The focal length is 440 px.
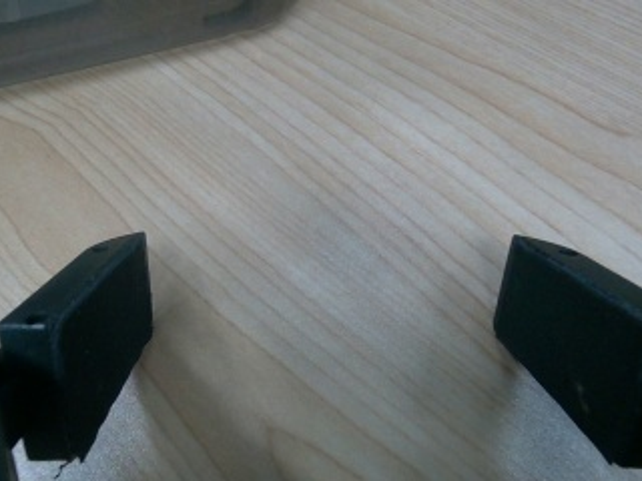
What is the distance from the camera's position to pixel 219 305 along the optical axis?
0.333 ft

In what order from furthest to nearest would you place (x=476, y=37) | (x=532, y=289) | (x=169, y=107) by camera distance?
(x=476, y=37) → (x=169, y=107) → (x=532, y=289)

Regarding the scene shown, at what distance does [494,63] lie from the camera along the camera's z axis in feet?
0.482

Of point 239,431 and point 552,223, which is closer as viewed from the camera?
point 239,431

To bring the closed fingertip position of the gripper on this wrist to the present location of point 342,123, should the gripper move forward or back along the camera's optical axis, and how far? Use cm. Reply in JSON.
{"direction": "forward", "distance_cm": 1.8}

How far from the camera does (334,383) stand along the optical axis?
0.095 meters

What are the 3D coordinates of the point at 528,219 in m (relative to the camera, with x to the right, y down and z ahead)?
(0.054, -0.006, 0.119)

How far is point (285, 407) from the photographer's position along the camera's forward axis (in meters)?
0.092

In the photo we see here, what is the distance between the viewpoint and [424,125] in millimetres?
132

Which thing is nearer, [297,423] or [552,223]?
[297,423]

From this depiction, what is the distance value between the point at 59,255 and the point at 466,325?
0.101m

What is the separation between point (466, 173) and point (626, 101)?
0.201 ft

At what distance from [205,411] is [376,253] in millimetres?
55

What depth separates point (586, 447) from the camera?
0.309ft

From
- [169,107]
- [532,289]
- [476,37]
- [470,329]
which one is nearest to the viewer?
[532,289]

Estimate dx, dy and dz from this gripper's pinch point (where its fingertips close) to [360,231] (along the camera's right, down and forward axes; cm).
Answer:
(1.2, -0.9, 0.1)

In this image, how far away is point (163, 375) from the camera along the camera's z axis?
9.3cm

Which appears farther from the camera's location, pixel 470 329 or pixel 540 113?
pixel 540 113

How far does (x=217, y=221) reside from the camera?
0.368 feet

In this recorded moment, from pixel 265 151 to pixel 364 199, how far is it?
0.031m

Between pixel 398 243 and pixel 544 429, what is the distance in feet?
0.166

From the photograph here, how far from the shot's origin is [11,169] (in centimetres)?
11.5

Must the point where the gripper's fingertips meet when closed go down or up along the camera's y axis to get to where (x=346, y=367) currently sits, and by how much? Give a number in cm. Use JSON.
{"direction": "down", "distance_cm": 2.2}

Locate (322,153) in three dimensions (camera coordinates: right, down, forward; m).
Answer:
(0.000, -0.025, 0.125)

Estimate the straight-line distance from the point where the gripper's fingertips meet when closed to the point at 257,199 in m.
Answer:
0.023

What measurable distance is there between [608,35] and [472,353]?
5.02 inches

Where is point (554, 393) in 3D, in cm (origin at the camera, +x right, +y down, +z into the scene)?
(4.0, 2.6, 7.8)
